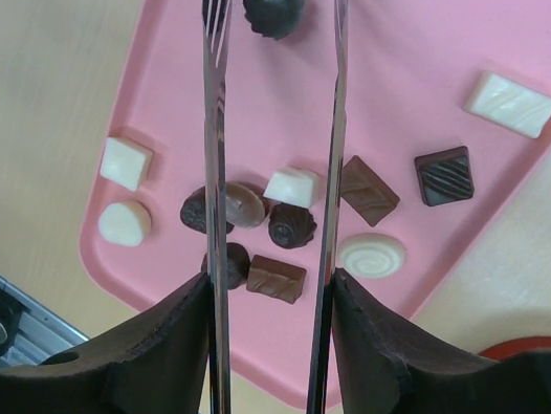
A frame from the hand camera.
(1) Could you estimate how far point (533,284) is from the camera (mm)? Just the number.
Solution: 221
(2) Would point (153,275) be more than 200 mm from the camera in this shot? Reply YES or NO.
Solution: YES
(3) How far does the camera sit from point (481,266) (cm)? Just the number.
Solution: 22.6
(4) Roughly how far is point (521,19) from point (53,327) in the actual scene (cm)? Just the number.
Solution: 39.4
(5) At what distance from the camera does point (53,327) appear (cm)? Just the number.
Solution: 35.5
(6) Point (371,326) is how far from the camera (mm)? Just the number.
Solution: 89
